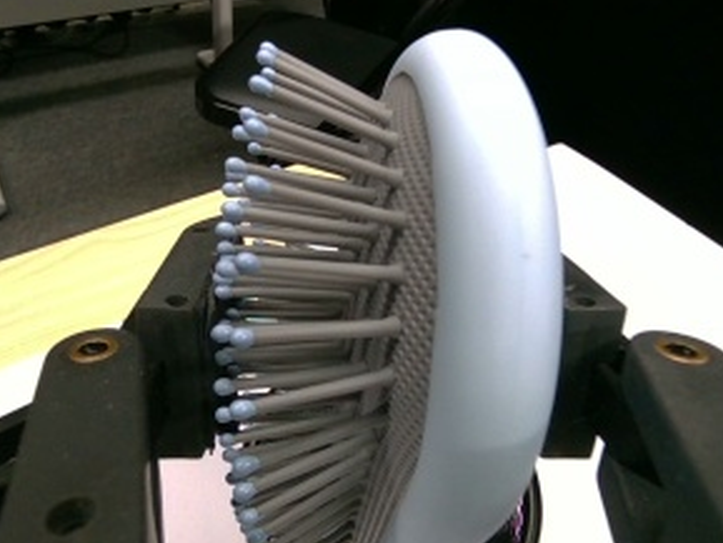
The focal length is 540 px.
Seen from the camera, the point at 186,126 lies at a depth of 1.477 meters.
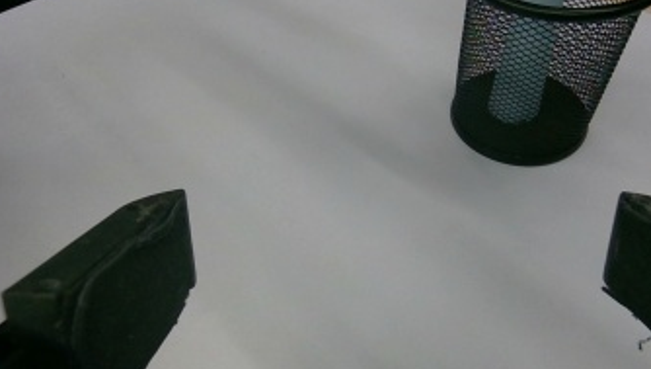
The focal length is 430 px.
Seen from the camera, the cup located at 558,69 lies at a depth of 0.186 meters.
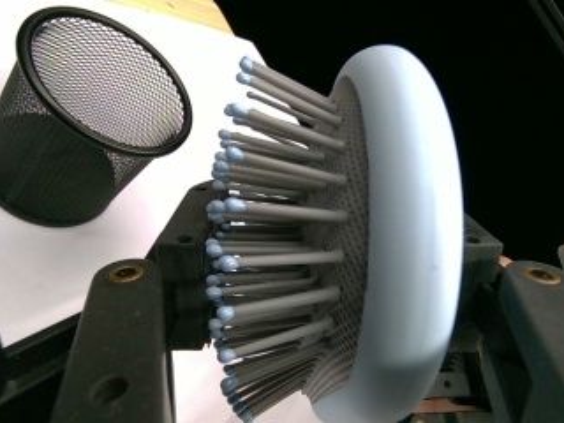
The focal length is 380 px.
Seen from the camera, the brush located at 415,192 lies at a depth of 0.066 meters.
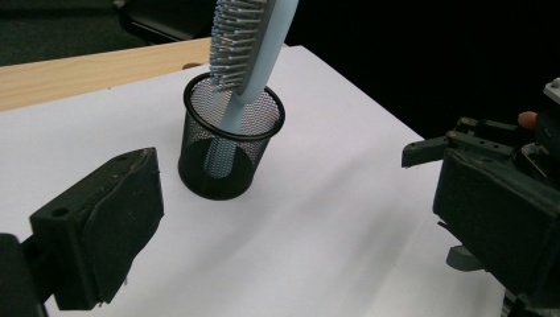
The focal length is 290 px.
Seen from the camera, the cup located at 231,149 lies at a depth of 0.243 meters.
